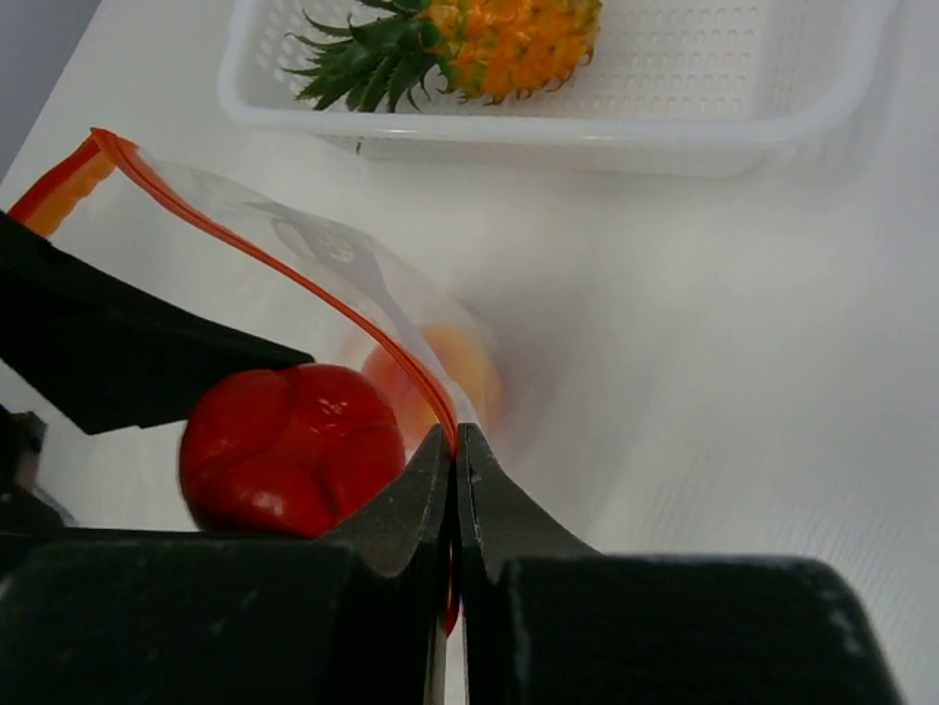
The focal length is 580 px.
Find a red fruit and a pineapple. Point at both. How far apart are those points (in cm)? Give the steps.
Red fruit: at (288, 448), depth ~ 15.2 cm
Pineapple: at (496, 50), depth ~ 32.1 cm
Offset in the image plane ~ 20.6 cm
Depth offset = 32.1 - 15.2 = 16.9 cm
Total distance = sqrt(offset in the image plane**2 + depth offset**2) = sqrt(20.6**2 + 16.9**2) = 26.6 cm
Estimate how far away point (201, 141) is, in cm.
48.9
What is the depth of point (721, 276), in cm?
33.0
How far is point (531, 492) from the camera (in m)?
0.339
